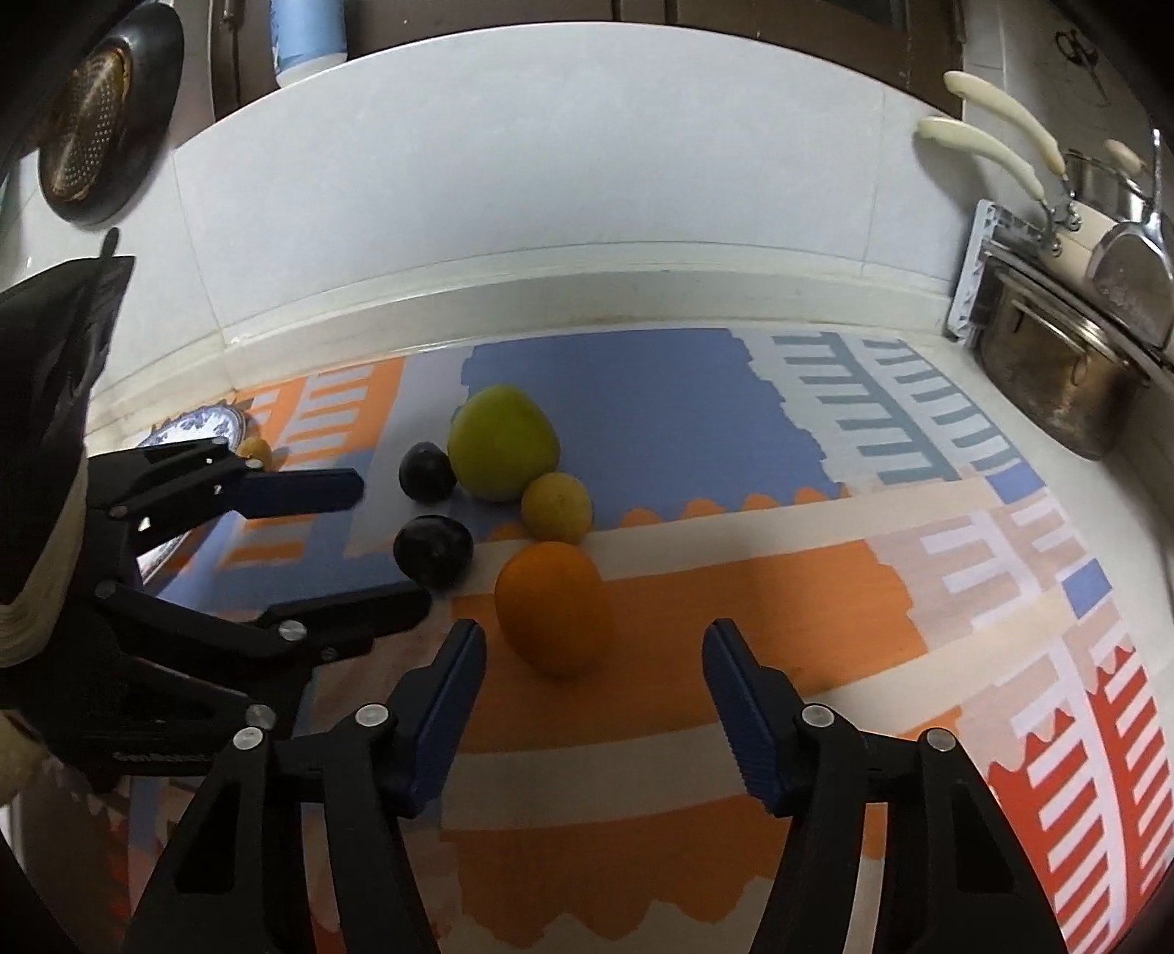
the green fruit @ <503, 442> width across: 4.5 centimetres.
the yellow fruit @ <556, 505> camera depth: 17.0 centimetres.
